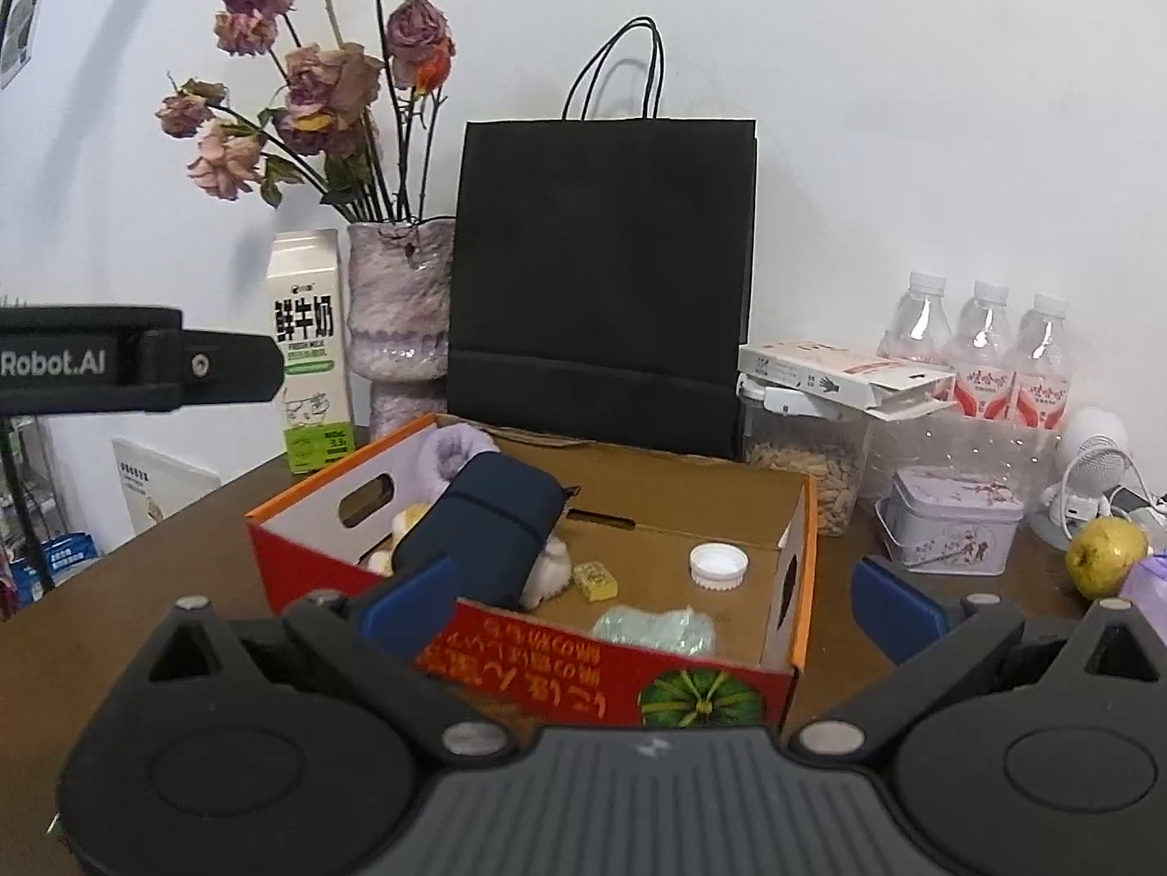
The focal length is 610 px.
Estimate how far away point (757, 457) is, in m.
0.50
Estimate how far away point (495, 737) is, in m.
0.06
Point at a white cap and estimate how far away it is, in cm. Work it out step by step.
Position in the image: (720, 566)
Endpoints: (690, 566), (747, 566)
Size in the image = 747 - 690 = 57 px
Real size ≈ 4.0 cm
Depth = focal length × real size / size in the image = 610 × 4.0 / 57 = 42.8 cm
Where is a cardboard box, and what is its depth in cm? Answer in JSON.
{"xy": [638, 510], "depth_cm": 49.4}
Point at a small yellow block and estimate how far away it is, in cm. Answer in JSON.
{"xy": [593, 577], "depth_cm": 40.4}
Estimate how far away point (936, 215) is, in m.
0.49
